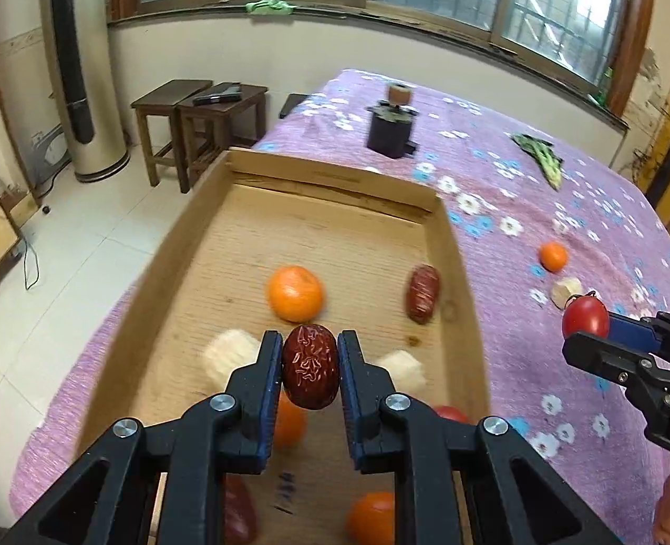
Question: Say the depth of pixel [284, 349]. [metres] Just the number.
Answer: 0.115

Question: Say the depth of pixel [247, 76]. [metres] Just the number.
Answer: 1.276

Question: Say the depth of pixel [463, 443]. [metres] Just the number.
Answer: 0.070

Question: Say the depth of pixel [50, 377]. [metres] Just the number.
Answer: 0.744

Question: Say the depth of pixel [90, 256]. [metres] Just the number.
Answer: 1.102

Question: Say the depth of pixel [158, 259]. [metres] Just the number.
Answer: 0.180

